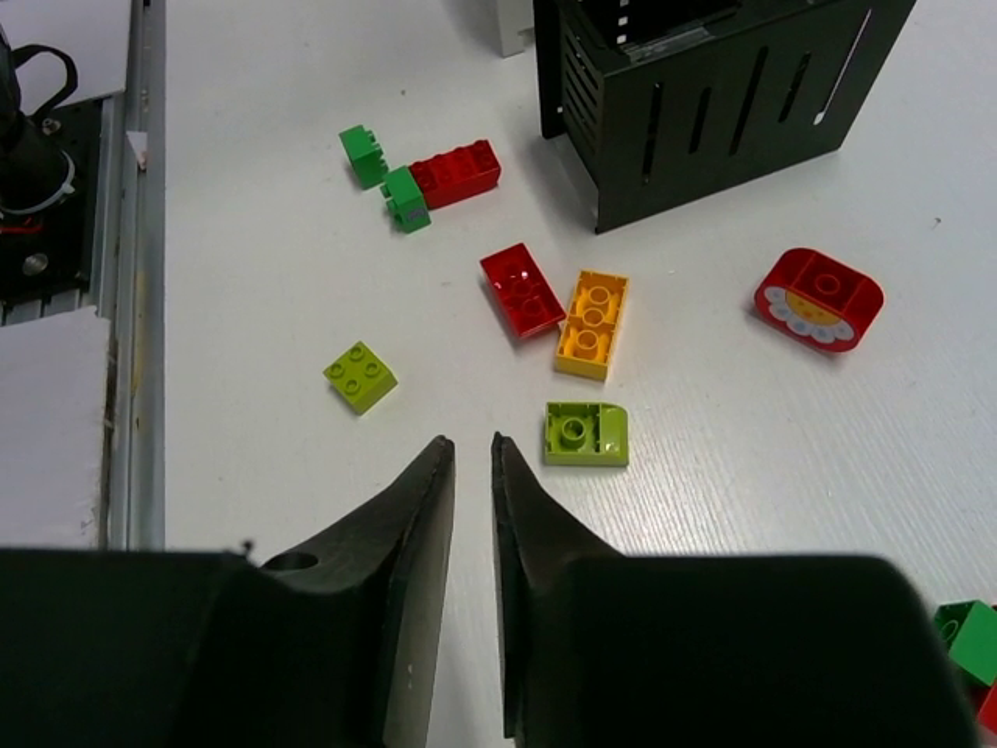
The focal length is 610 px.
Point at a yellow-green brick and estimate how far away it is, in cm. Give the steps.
Location: (359, 374)
Endpoints: (343, 356), (379, 399)
Size in the image = sqrt((379 - 343)**2 + (399 - 356)**2) = 56 px
Actual size ~ 3.5 cm
Distance = focal length * actual size / size in the image = 610 * 3.5 / 56 = 38.1 cm
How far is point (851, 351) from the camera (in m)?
0.369
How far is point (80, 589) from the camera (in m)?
0.033
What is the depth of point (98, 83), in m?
0.556
